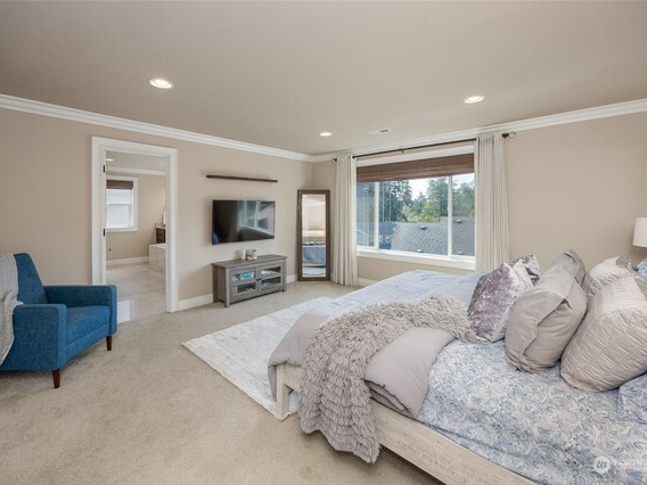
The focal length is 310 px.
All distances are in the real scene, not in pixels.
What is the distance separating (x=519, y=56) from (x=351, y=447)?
2724 millimetres

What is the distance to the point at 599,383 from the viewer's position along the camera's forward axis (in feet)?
3.99

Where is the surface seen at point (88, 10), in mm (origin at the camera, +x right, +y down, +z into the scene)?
(-1284, -1263, 1644)

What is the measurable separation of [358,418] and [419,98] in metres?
2.78

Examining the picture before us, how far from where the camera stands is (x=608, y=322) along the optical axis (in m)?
1.18

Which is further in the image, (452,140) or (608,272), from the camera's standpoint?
(452,140)

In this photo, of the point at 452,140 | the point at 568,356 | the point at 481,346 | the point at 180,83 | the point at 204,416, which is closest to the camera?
the point at 568,356

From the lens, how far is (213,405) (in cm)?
216

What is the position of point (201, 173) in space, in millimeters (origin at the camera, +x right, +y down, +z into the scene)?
(-1765, -990, 4390)

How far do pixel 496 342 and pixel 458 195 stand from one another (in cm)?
336

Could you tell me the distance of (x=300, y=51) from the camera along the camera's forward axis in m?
2.10

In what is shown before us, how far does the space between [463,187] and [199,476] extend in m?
4.46

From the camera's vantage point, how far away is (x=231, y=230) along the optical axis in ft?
15.5

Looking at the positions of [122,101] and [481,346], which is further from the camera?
[122,101]

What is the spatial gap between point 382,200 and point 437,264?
1.51 m

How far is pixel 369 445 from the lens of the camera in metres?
1.50

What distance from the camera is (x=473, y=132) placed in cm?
416

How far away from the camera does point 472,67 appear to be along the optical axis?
7.81ft

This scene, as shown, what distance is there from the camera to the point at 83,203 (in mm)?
3318

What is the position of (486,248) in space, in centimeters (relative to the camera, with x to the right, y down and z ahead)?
(210, 8, 408)

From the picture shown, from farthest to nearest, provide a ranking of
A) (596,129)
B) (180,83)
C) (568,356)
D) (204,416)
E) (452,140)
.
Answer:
(452,140)
(596,129)
(180,83)
(204,416)
(568,356)

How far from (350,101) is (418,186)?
239cm

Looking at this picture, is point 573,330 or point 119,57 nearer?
point 573,330
